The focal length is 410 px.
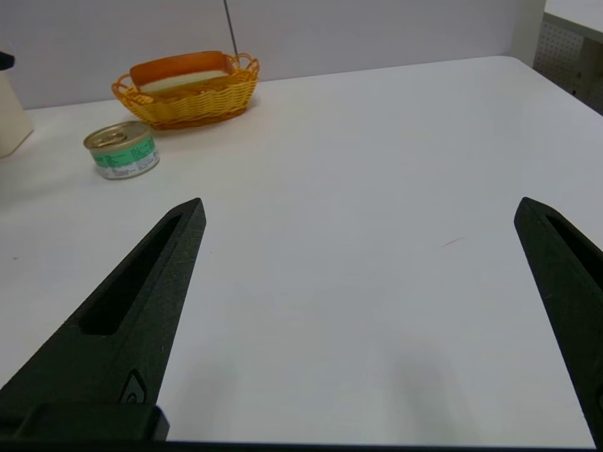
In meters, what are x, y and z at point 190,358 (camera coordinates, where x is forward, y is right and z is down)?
(0.231, -0.062, 0.074)

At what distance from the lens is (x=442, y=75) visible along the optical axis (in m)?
0.55

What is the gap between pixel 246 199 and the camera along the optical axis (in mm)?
360

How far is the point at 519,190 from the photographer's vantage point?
31.6 cm

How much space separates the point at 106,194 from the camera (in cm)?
40.2

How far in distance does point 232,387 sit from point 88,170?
34.2 centimetres

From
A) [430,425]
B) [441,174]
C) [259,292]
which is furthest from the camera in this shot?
[441,174]

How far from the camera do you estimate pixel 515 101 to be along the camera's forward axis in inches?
17.76

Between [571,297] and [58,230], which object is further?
[58,230]

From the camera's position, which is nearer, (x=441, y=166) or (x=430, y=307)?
(x=430, y=307)

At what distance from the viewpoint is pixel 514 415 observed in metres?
0.18

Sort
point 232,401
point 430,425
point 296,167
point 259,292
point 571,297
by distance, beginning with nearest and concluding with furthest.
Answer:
point 571,297
point 430,425
point 232,401
point 259,292
point 296,167

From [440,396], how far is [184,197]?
27.5cm

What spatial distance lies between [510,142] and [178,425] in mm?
362

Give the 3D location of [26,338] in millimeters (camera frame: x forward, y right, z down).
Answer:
(262, -171, 70)

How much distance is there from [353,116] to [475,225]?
0.764 feet

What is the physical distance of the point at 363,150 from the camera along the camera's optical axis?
0.40 metres

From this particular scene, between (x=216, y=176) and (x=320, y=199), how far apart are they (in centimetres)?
11.9

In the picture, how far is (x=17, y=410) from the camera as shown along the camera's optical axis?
61mm

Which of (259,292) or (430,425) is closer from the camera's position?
(430,425)

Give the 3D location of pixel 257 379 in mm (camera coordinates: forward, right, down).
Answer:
(214, -22, 80)

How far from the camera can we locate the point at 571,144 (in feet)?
1.19

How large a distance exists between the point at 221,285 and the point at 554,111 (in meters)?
0.39
